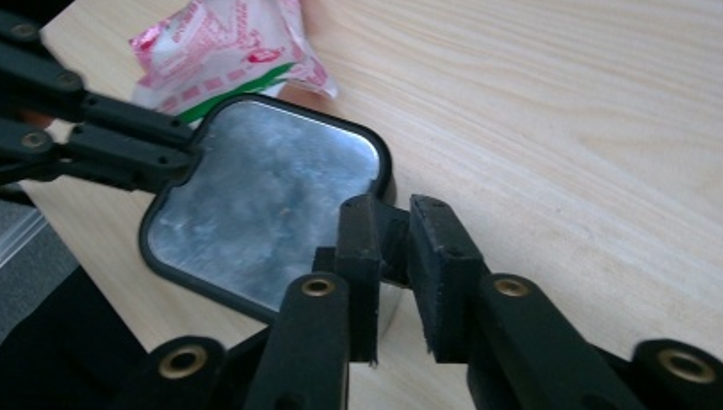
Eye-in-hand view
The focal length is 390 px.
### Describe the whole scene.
Black jointed gripper fingers reach over a light wood-grain surface. A rounded square object with a dark rim and a shiny, smudged silvery face is gripped at its edges, and a crumpled pink and white packet with a green stripe lies behind it. Some grey floor shows past the edge of the surface.

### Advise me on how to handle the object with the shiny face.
Hold it by its rim and keep hard tips off the shiny face to avoid scratches.

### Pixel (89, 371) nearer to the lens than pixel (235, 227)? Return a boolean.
False

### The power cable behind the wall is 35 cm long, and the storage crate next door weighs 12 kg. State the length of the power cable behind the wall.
35 cm

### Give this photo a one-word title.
Grasping

